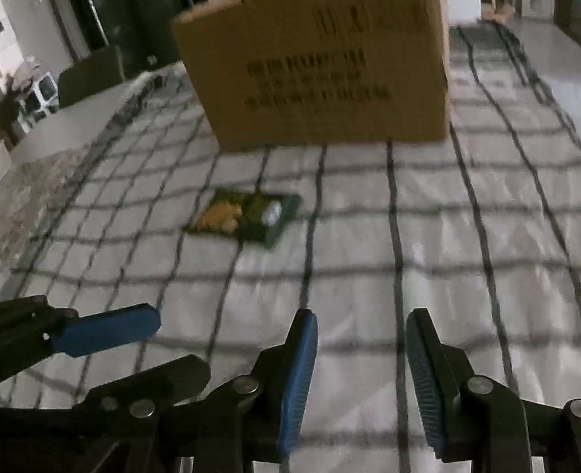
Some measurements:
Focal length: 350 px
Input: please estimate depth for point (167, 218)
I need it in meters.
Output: Somewhere near 0.318 m.
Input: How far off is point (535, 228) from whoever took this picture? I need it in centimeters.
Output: Its depth is about 19.2 cm.
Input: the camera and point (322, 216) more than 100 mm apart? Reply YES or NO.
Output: YES
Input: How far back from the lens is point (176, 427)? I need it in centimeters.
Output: 7.3 cm, roughly.
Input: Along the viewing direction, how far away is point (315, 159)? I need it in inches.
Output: The camera is 12.2 in from point (315, 159).
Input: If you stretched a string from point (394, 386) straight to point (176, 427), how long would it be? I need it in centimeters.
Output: Close to 12.7 cm.
